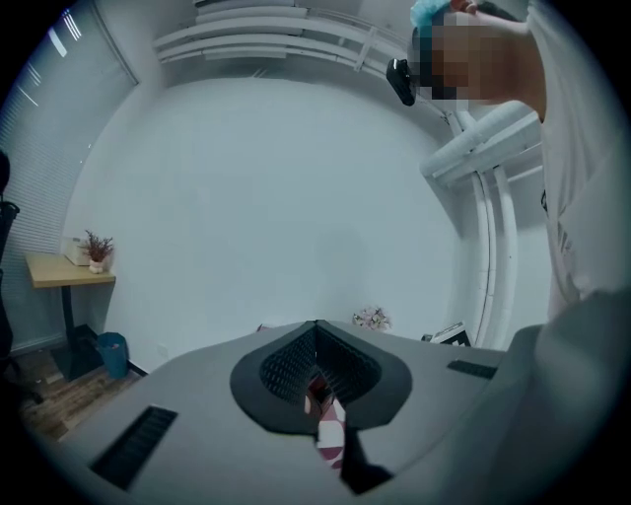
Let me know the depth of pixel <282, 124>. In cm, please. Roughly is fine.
I'd say 81 centimetres.
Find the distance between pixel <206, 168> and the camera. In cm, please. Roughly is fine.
71 centimetres or so.
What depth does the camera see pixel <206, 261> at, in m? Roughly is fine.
Around 0.69 metres.
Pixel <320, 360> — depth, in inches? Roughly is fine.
Estimated at 4 inches.
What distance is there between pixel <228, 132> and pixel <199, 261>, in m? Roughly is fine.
It comes to 0.84 metres.
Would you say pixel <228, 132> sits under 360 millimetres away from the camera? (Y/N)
N
